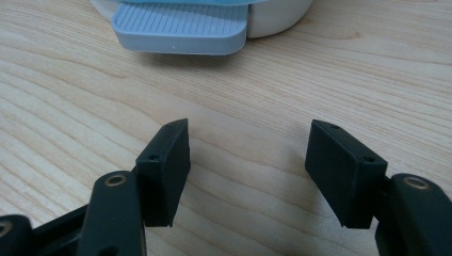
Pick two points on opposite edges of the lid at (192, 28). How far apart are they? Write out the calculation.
Physical span ~ 6.3 cm
Endpoints: (112, 27), (245, 30)
Apparent span = sqrt((245 - 112)**2 + (30 - 27)**2) = 133 px
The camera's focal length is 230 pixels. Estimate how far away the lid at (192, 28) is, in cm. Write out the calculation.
Distance from the camera = focal length * physical span / apparent span = 230 * 6.3 / 133 = 10.9 cm
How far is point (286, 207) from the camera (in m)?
0.101
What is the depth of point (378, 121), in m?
0.122
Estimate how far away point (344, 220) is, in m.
0.069
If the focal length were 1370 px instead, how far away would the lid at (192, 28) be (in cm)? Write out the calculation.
Distance from the camera = focal length * physical span / apparent span = 1370 * 6.3 / 133 = 64.9 cm
